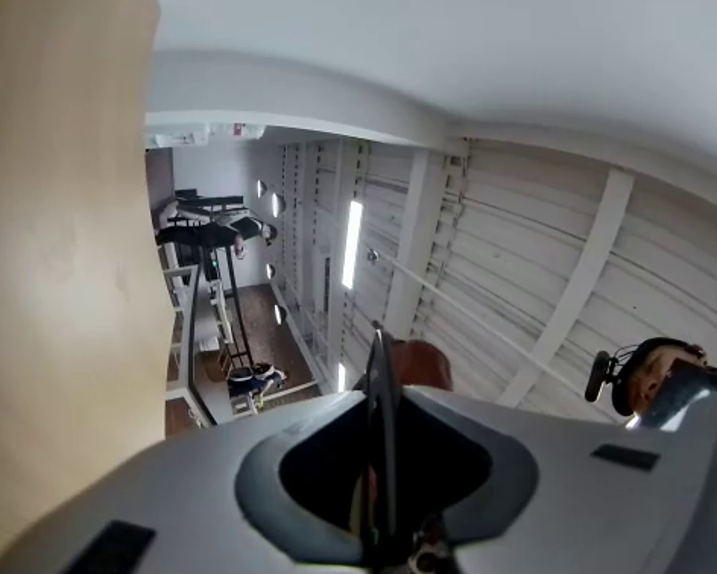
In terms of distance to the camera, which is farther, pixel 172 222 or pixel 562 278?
pixel 172 222

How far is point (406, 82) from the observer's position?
92.9cm

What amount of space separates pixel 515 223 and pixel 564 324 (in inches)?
35.98

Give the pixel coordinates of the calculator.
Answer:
(380, 425)

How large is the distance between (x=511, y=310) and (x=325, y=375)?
4.29 meters

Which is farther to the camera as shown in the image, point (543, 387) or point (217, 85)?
point (543, 387)

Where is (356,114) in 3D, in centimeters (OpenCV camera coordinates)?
(-2.9, -102.7, 115.5)

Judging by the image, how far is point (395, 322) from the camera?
9.633 feet

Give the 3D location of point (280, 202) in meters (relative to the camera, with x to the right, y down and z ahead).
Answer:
(-1.698, -1.796, 4.613)

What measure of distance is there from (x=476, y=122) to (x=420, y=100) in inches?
18.91

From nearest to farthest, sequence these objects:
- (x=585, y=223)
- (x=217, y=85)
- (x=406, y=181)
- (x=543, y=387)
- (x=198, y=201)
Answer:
(x=217, y=85) → (x=585, y=223) → (x=543, y=387) → (x=406, y=181) → (x=198, y=201)

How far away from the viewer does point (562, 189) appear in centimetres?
121.4

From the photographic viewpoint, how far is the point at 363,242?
356.9cm

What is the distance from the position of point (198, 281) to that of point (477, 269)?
7.623 feet

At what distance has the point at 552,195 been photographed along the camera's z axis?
129.5 cm

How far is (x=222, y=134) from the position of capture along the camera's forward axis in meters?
1.50

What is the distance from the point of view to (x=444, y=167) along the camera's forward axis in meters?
1.99

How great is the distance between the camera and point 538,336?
1604mm
